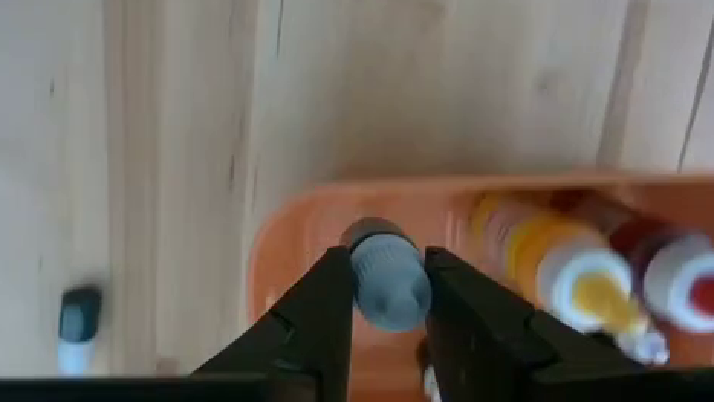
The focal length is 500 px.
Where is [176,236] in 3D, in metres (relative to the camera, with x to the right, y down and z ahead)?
(-0.094, 0.018, 0.258)

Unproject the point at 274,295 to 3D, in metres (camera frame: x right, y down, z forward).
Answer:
(-0.034, 0.039, 0.207)

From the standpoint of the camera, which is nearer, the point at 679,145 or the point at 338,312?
the point at 338,312

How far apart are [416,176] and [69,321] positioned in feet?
0.62

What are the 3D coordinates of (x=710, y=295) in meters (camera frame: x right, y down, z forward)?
(0.114, 0.031, 0.161)

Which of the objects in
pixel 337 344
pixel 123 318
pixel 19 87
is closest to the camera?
pixel 337 344

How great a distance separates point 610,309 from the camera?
0.508ft

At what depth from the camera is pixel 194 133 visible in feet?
0.81

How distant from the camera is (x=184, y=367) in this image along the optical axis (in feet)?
0.90

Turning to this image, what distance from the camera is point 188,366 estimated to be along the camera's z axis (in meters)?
0.28

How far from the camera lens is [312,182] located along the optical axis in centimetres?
25.4

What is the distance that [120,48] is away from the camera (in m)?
0.24

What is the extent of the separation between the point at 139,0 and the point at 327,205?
13.3cm

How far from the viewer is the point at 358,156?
9.90 inches

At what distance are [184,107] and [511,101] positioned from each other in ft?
0.53

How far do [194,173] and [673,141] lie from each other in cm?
24.5

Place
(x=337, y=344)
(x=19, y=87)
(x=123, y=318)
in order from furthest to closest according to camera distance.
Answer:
(x=123, y=318) > (x=19, y=87) > (x=337, y=344)

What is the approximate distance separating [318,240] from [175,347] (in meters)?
0.10

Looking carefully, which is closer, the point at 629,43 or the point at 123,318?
the point at 629,43

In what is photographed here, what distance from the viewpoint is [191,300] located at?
0.27 m

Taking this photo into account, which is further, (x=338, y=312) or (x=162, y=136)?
(x=162, y=136)

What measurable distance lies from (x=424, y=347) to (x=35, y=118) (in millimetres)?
232

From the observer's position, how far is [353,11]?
0.23 meters
